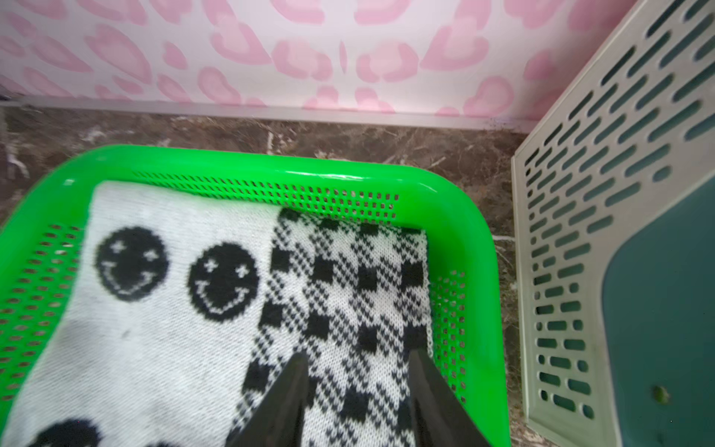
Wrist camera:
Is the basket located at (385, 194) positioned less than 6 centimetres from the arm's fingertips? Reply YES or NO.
NO
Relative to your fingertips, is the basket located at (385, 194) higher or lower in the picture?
higher
